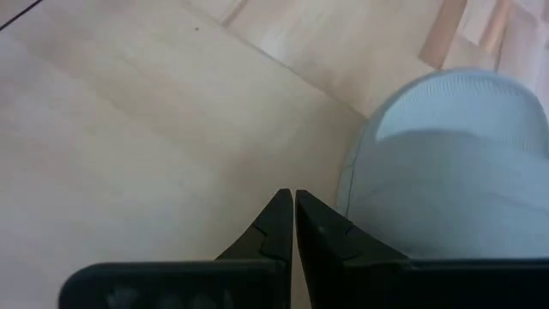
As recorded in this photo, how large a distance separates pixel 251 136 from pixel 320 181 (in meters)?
0.040

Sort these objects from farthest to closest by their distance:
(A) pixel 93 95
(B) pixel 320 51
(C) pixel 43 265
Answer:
(B) pixel 320 51, (A) pixel 93 95, (C) pixel 43 265

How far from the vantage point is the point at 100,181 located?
11.7 cm

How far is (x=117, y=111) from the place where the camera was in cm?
12.7

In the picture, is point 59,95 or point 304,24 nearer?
point 59,95

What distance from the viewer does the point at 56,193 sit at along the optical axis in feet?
0.370

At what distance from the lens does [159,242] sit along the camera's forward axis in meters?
0.115

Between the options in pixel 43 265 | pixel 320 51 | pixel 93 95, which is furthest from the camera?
pixel 320 51

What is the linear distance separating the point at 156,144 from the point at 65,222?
1.83 inches

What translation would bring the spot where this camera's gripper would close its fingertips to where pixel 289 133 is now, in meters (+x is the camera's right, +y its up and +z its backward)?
(-0.002, 0.028, -0.032)

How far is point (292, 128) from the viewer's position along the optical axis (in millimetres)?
142

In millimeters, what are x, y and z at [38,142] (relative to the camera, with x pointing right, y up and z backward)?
(-99, 4, -117)

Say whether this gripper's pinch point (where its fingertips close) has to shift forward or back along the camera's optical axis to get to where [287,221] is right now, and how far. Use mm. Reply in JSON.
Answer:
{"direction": "back", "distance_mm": 31}

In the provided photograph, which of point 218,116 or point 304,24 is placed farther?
point 304,24

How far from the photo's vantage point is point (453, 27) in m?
0.253

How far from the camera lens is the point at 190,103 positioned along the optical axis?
0.135 meters

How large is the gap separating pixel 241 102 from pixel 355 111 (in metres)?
0.063

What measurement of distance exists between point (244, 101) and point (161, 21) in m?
0.061

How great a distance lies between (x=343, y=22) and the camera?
0.229 meters

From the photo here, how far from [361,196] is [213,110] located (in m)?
0.082

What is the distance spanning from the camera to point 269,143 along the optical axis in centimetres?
13.7

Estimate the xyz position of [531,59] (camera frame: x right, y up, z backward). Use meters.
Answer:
(0.244, 0.087, -0.261)

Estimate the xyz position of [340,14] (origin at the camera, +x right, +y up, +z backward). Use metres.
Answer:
(0.056, 0.115, -0.231)

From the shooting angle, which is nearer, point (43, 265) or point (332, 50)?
point (43, 265)

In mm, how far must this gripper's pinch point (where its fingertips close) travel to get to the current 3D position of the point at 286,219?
32

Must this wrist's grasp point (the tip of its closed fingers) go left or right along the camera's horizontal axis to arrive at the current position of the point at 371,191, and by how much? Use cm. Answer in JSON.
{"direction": "right", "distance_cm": 3.6}

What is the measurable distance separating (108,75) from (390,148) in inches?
5.50
